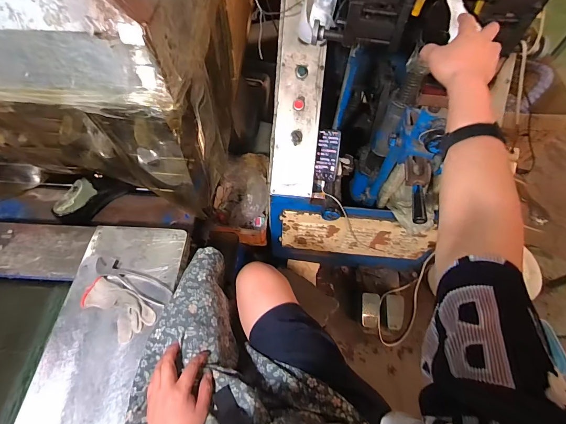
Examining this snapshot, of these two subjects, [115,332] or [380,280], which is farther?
[380,280]

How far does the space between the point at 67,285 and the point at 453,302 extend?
0.751 meters

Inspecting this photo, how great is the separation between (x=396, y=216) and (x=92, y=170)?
89.4 centimetres

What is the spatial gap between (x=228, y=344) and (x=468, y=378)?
496mm

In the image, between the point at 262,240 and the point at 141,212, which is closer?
the point at 141,212

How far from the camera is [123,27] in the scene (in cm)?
42.9

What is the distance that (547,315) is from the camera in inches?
59.27

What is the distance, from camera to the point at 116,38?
43.7 centimetres

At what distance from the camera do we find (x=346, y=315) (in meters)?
1.323

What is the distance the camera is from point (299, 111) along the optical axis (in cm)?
89.3

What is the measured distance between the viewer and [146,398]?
514mm

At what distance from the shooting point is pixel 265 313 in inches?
25.35

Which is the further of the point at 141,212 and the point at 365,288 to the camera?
the point at 365,288

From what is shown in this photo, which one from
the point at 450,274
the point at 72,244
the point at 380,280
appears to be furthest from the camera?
the point at 380,280

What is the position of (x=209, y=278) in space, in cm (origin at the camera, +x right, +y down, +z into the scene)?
(-15.7, 14.3, 65.7)

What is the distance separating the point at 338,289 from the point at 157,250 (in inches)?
37.97

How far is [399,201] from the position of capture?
3.220 feet

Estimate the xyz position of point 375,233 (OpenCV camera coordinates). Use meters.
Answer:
(0.331, 0.078, 1.095)

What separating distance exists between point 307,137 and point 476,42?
19.68 inches

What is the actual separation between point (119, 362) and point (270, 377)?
0.983 ft

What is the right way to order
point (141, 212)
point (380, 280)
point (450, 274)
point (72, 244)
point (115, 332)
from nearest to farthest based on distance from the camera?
point (450, 274), point (115, 332), point (72, 244), point (141, 212), point (380, 280)

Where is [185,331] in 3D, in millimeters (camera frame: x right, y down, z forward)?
(-179, 221, 565)

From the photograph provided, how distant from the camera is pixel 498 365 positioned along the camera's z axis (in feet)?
0.748
